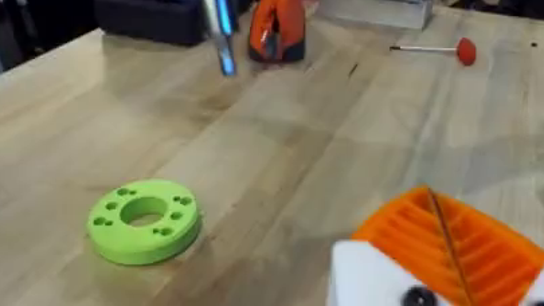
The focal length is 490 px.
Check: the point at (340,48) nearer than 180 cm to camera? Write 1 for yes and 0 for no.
1

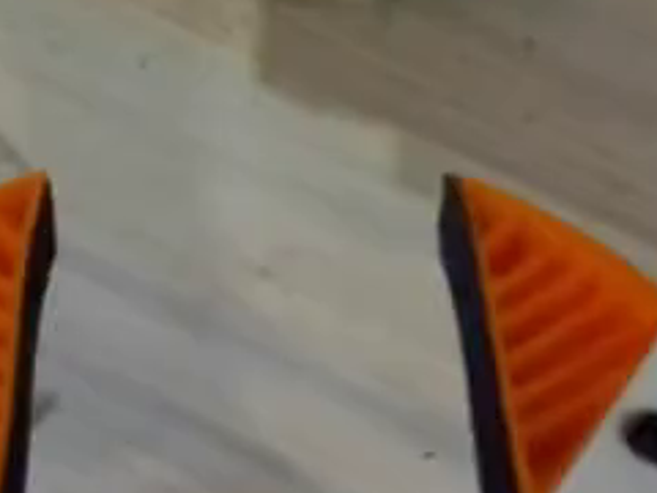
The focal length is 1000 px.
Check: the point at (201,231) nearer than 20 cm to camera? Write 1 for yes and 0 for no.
0

